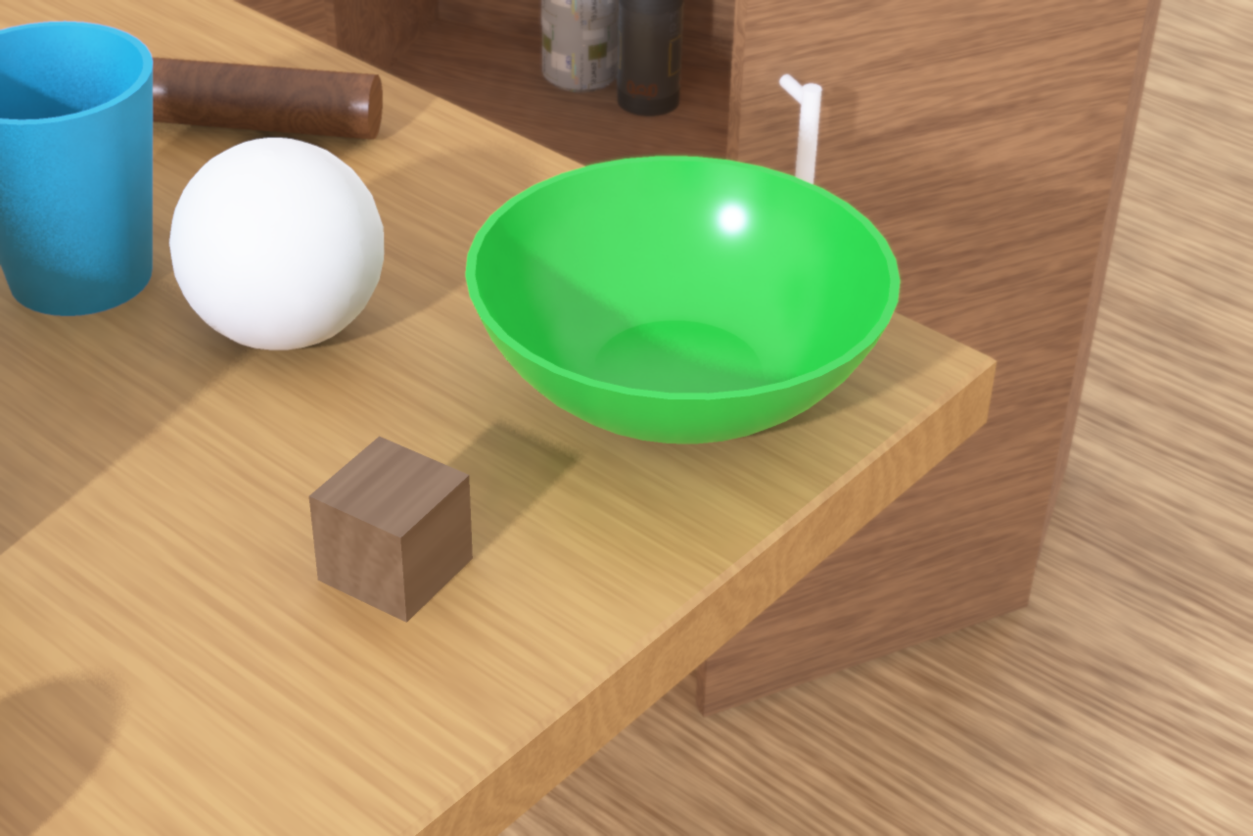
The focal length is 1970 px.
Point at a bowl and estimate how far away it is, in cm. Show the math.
Position in the image: (681, 294)
Endpoints: (471, 299), (897, 299)
Apparent span = 897 - 471 = 426 px
True span ~ 13.0 cm
Distance = focal length * true span / apparent span = 1970 * 13.0 / 426 = 60.1 cm
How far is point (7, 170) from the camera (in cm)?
61.8
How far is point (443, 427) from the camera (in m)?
0.618
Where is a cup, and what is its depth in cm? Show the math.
Position in the image: (75, 166)
Endpoints: (76, 22), (76, 315)
Apparent span = 315 - 22 = 293 px
True span ~ 9.8 cm
Distance = focal length * true span / apparent span = 1970 * 9.8 / 293 = 65.9 cm
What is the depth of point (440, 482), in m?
0.548
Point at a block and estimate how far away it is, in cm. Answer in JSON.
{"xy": [392, 528], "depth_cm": 53.3}
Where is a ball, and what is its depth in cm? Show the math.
Position in the image: (277, 244)
Endpoints: (181, 196), (372, 291)
Apparent span = sqrt((372 - 181)**2 + (291 - 196)**2) = 213 px
True span ~ 6.7 cm
Distance = focal length * true span / apparent span = 1970 * 6.7 / 213 = 62.0 cm
